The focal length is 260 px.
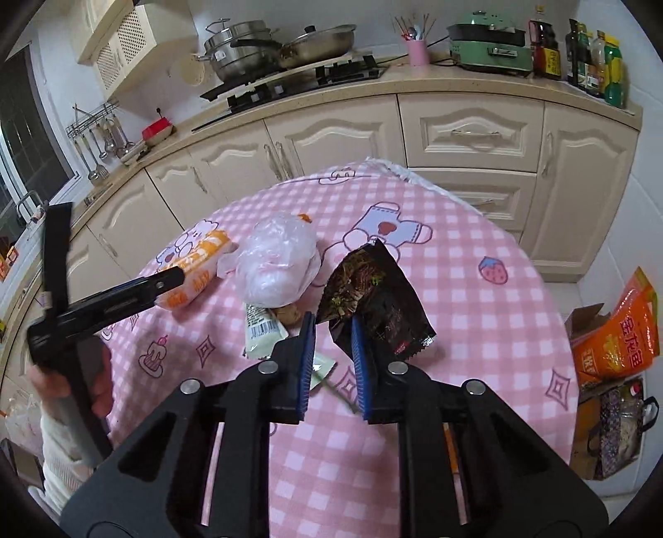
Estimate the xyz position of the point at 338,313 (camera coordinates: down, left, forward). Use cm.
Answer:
(2.9, -0.2, 12.6)

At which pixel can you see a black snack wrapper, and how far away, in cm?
(373,298), 13.6 cm

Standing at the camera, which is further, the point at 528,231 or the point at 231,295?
the point at 528,231

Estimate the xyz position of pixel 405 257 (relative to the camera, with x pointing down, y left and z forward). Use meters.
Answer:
(0.002, -0.067, 0.232)

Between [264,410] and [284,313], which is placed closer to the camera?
[264,410]

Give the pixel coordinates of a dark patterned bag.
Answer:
(618, 422)

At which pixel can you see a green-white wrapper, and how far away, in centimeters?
(261, 331), 19.4 centimeters

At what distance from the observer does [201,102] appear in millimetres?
1234

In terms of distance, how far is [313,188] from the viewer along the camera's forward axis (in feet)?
1.197

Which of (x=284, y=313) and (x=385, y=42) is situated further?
(x=385, y=42)

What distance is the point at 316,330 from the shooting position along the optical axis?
0.667ft

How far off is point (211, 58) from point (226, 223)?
891 millimetres

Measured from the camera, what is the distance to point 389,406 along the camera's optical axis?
67 millimetres

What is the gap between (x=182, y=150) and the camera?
0.857 meters

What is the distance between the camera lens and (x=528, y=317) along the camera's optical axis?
153 millimetres

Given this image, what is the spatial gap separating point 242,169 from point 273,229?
74.3cm

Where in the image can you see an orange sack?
[622, 331]

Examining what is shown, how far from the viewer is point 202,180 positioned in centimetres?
95.5

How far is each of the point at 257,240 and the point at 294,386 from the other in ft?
0.562

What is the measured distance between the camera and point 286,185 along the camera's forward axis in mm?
397

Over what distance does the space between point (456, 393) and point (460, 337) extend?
0.111 meters
